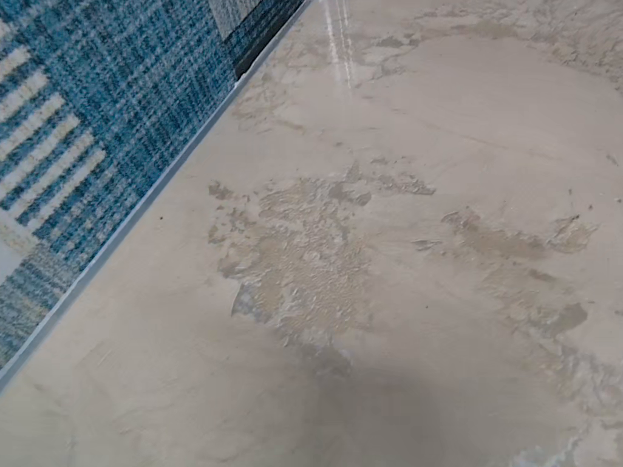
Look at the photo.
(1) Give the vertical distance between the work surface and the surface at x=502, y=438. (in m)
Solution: 0.000 meters
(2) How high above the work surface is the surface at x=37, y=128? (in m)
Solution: 0.040 meters
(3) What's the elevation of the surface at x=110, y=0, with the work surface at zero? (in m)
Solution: 0.062 meters
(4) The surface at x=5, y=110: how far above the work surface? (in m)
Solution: 0.056 meters
